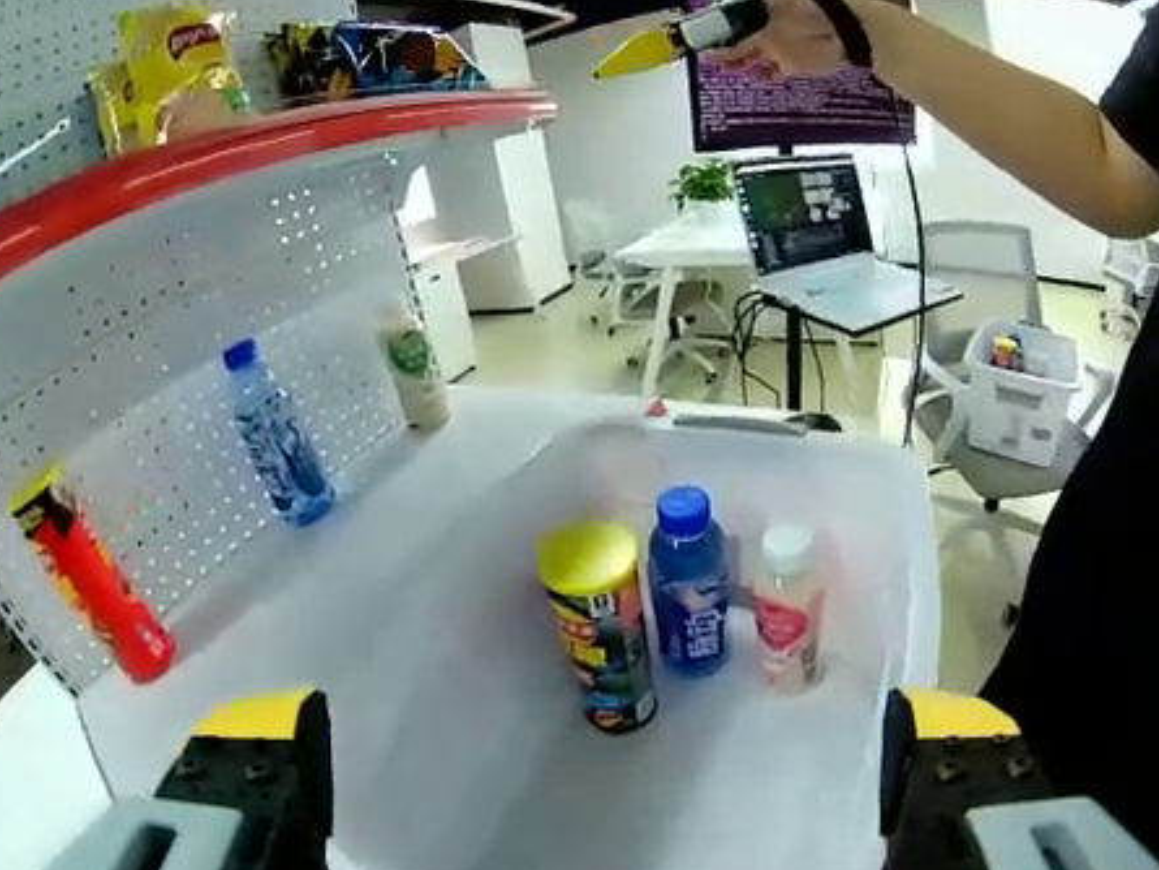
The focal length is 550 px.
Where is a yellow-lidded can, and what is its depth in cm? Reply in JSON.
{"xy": [595, 626], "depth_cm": 36.4}
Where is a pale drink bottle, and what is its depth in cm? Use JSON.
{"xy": [415, 368], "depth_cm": 65.5}
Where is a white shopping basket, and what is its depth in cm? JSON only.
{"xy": [535, 842], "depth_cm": 35.7}
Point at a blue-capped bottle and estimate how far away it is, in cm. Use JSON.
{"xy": [688, 579], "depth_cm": 41.0}
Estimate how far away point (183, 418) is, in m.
0.47
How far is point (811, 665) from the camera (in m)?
0.43
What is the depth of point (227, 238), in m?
0.49
